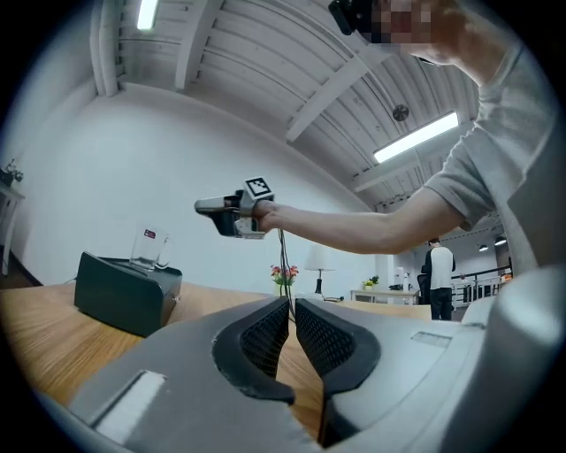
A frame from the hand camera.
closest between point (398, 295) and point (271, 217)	Point (271, 217)
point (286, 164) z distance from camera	68.6 inches
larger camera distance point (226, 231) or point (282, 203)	Point (282, 203)
